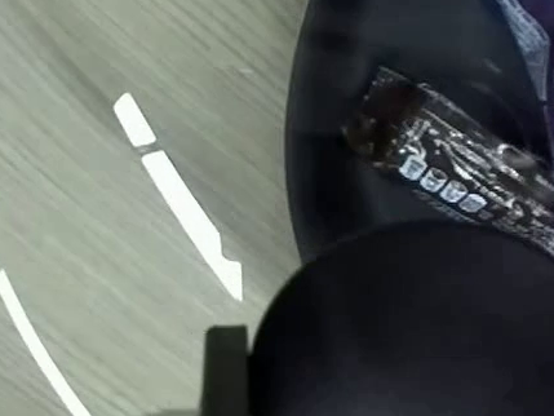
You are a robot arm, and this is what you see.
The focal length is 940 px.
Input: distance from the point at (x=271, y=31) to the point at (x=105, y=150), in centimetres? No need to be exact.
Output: 7
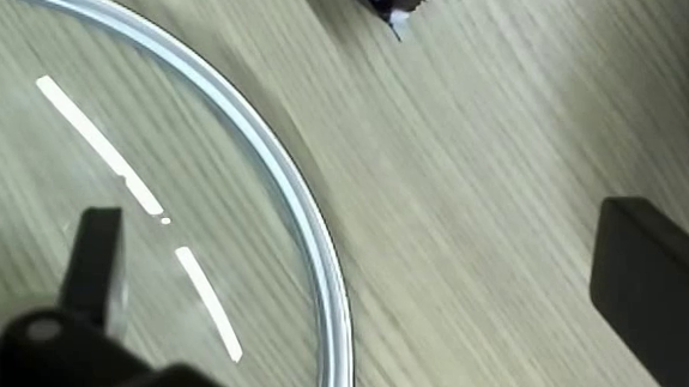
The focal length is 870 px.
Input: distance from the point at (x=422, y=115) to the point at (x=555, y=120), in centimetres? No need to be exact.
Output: 5
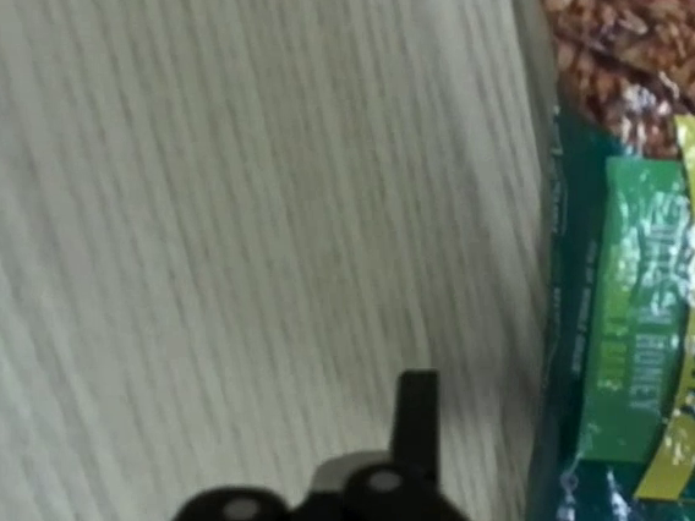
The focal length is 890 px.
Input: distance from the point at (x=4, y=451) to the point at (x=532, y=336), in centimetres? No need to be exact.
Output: 11
